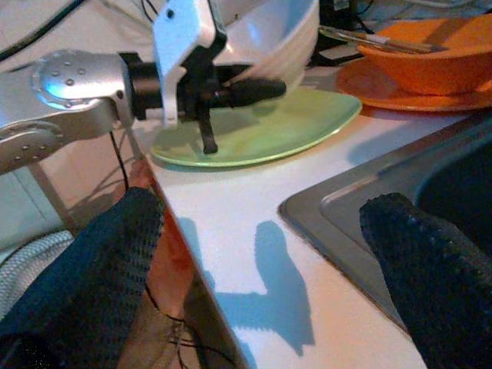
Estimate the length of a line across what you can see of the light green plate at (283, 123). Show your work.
Actual size: about 21.3 cm
Edges: (156, 156), (360, 104)
Size in pixels = sqrt((360 - 156)^2 + (156 - 104)^2) = 211 px
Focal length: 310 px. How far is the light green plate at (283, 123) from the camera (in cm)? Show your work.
Distance = focal length * actual size / size in pixels = 310 * 21.3 / 211 = 31.3 cm
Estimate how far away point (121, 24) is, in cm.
71.9
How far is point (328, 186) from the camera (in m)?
0.229
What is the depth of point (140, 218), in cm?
8.3
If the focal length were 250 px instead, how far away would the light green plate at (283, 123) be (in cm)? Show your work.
Distance = focal length * actual size / size in pixels = 250 * 21.3 / 211 = 25.2 cm
